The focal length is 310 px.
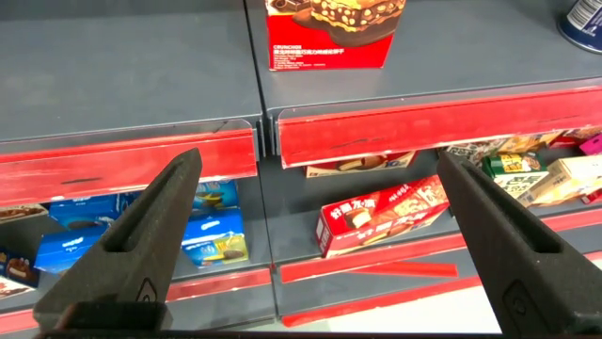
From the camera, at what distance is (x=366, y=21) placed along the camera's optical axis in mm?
229

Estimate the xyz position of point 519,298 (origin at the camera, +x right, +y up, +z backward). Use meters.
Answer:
(0.056, -0.033, -0.078)

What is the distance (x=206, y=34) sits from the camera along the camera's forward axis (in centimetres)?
27.8

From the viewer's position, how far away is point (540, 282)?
0.231ft

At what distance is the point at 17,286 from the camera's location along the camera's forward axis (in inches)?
19.07

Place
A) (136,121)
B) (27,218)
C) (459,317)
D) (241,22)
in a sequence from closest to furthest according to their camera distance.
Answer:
(136,121) → (241,22) → (27,218) → (459,317)

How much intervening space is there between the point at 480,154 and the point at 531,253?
663mm

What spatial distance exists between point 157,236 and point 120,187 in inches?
6.86

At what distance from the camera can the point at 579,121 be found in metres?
0.294

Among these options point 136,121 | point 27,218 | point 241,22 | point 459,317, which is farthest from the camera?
point 459,317

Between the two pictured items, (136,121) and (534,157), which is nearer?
(136,121)

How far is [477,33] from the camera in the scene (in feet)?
1.000

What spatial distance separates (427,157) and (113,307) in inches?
29.83

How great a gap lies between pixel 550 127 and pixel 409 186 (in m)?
0.284

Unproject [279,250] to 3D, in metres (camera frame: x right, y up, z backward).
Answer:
(-0.040, -0.158, -0.604)

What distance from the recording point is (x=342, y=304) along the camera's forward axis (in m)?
0.907

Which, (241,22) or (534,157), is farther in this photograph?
(534,157)

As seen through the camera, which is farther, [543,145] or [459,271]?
[459,271]

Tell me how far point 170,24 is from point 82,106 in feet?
0.370

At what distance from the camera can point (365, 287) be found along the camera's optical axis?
3.026 ft

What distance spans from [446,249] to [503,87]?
1.607ft

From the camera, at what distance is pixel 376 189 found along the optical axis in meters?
0.675

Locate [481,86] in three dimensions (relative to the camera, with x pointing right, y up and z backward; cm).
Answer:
(15.6, 7.2, -26.3)
